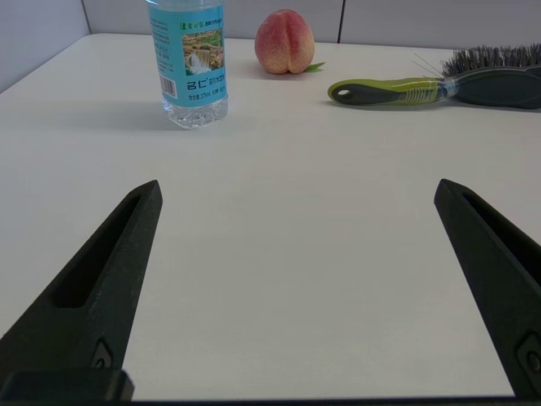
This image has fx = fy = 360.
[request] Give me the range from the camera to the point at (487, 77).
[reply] It's roughly 39.9 centimeters from the lens.
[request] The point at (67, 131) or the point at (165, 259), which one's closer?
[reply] The point at (165, 259) is closest.
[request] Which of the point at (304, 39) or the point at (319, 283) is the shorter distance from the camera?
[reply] The point at (319, 283) is closest.
